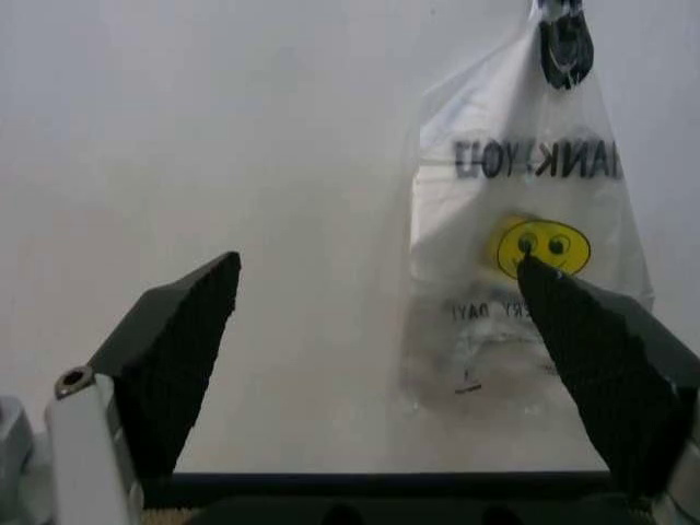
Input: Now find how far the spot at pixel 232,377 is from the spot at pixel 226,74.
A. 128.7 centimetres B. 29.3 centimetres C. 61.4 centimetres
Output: B
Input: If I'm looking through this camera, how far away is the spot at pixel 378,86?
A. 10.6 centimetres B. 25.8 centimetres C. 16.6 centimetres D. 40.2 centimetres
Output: D
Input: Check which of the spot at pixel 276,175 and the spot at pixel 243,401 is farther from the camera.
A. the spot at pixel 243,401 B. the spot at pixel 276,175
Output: A
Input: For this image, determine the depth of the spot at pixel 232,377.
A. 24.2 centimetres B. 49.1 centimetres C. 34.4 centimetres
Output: B
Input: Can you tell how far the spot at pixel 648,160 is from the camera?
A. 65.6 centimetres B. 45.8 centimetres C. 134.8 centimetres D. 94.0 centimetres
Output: B
